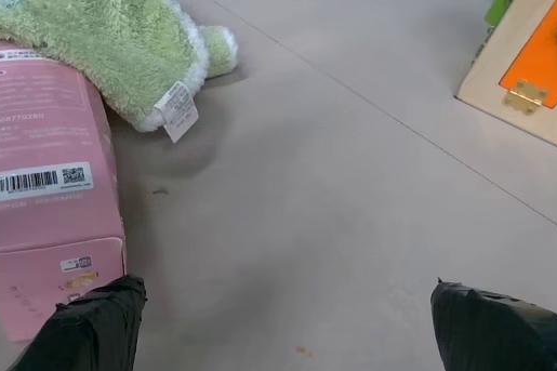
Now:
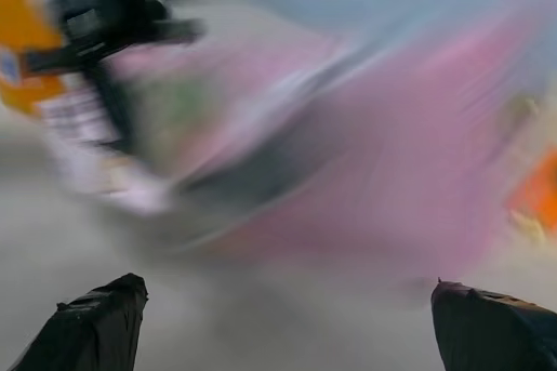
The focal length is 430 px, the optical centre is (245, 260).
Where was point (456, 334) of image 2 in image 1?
on the gripper
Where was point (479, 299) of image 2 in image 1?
on the gripper
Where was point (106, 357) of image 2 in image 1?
on the gripper
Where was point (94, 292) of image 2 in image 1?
on the gripper
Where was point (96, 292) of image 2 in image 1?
on the gripper
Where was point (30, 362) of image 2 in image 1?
on the gripper
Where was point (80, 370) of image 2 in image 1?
on the gripper
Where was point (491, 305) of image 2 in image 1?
on the gripper
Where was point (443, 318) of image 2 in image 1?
on the gripper
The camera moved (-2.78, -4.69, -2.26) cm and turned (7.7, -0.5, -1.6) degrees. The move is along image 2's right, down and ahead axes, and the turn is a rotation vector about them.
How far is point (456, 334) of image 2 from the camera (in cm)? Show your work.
Match in image 1: it moves with the camera, so can't triangulate
Depth ≈ 9.1 cm
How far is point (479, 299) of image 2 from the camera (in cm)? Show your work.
Match in image 1: it moves with the camera, so can't triangulate
Depth ≈ 8.4 cm
